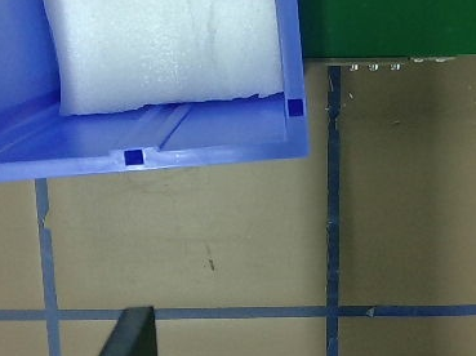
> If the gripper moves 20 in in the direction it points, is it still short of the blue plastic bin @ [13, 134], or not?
No
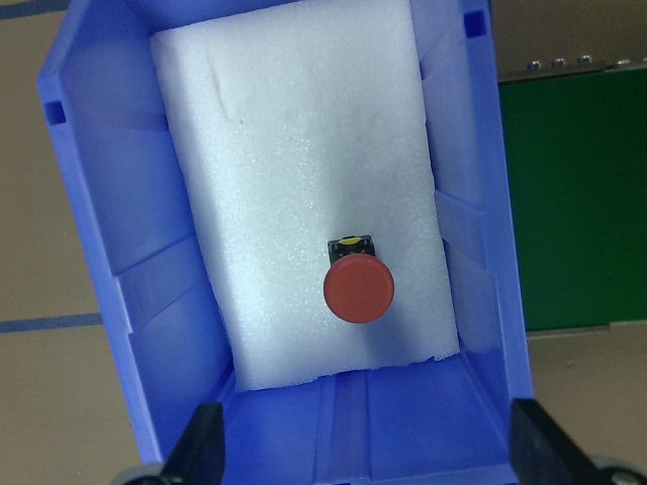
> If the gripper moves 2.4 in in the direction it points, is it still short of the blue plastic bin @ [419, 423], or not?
Yes
